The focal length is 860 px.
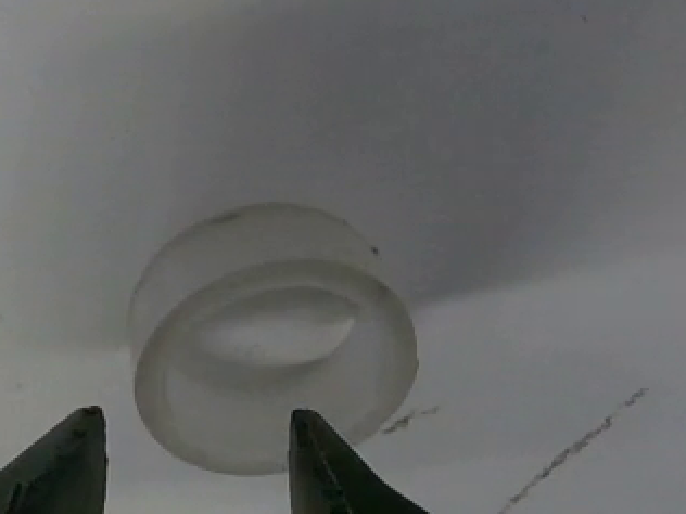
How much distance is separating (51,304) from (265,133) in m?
0.050

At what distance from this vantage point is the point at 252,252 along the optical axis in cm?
14.3

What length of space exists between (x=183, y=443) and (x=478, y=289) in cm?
6.6

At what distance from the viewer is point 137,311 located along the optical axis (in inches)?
5.97

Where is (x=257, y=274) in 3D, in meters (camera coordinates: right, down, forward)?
(-0.014, 0.003, 0.142)

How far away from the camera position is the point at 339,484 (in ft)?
0.342

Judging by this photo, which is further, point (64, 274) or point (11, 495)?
point (64, 274)

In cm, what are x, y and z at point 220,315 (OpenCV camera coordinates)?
(-2.4, 1.1, 16.2)

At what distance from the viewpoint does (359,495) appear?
3.95 inches

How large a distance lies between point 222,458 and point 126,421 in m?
0.024

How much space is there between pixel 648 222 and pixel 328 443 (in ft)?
0.293

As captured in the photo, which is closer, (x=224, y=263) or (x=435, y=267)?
(x=224, y=263)

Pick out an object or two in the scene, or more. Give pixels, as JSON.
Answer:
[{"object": "small white translucent ring", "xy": [272, 361]}]

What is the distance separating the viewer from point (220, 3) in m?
0.133

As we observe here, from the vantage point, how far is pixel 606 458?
216 mm

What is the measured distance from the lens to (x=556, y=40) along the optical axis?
152 mm

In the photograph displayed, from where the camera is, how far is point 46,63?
0.130m

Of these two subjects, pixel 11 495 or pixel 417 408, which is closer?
pixel 11 495
